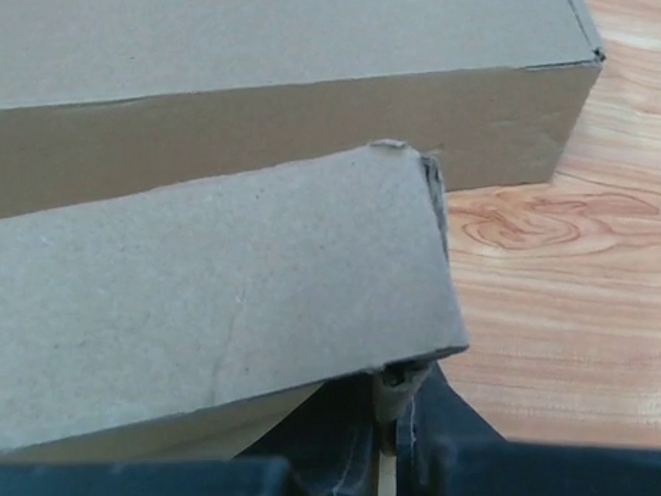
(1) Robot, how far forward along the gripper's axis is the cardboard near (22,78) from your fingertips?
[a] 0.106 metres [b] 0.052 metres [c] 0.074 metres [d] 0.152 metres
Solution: [c] 0.074 metres
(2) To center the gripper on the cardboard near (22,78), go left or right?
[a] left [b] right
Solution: [a] left
